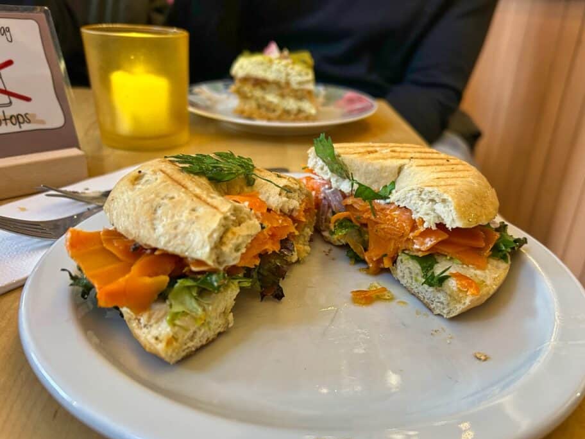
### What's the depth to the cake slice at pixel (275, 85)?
Looks like 0.601 m.

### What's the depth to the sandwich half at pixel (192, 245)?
Looks like 0.307 m.

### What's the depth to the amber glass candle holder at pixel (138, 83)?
Looks like 0.489 m.

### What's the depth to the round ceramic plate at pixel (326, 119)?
Looks like 0.583 m.

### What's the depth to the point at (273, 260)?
Looks like 0.358 m.

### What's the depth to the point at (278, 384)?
Looks like 0.300 m.

